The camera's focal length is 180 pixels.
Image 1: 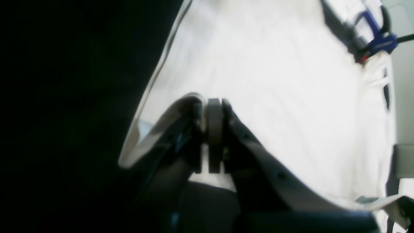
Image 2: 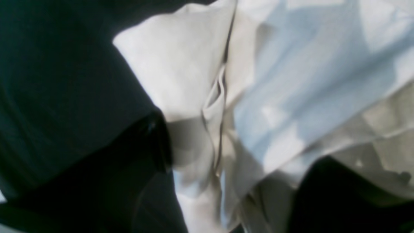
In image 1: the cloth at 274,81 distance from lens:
29.0 cm.
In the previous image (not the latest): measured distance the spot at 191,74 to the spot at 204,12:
9.5 cm.
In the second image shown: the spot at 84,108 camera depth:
17.4 cm.
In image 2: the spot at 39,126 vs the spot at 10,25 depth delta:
6.1 cm.
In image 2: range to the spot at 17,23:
14.0 cm.
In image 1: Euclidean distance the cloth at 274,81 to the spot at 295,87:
5.5 cm.
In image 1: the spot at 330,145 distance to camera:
34.4 cm.
